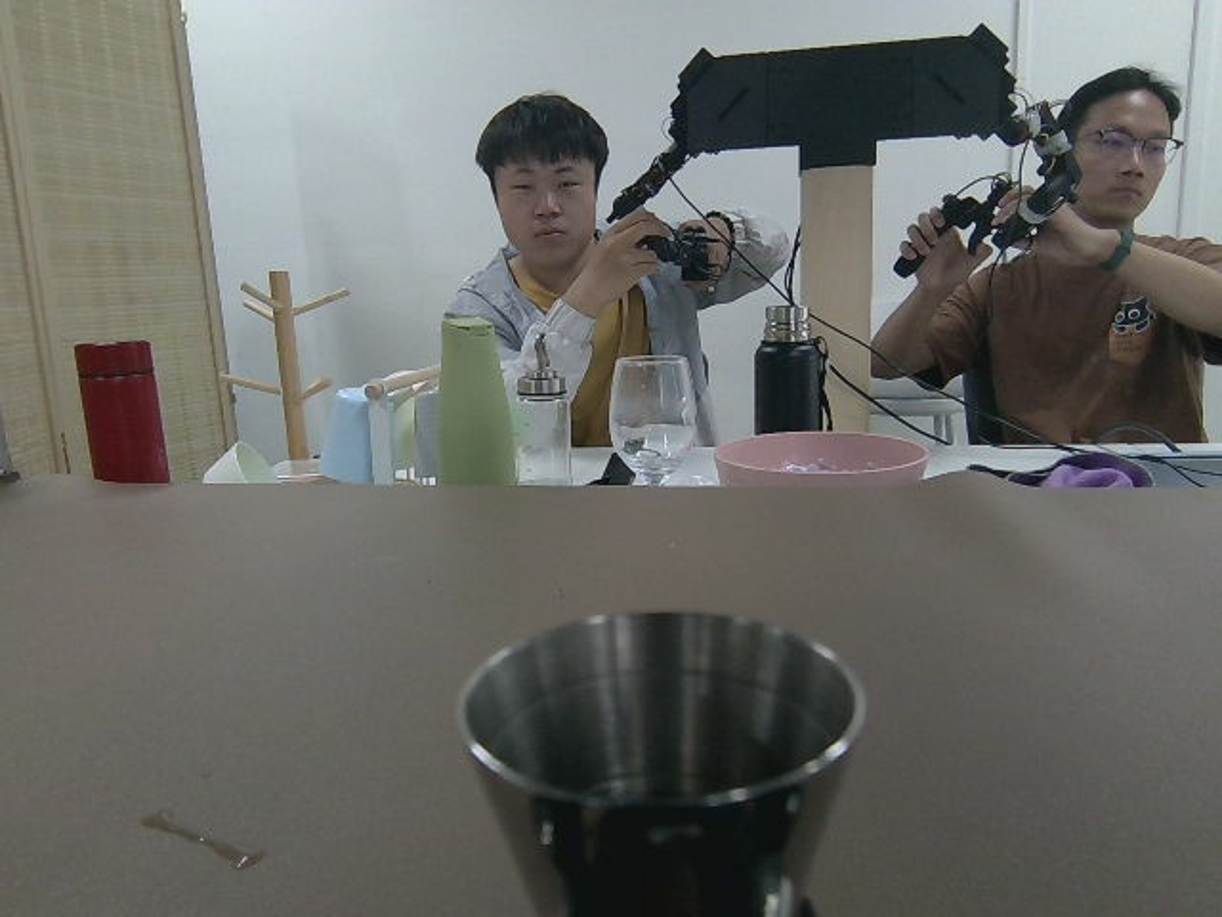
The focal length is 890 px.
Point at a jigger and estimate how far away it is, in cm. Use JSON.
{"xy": [659, 753], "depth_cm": 12.5}
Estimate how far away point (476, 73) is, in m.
2.54
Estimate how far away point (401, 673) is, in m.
0.39
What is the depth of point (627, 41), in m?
2.46
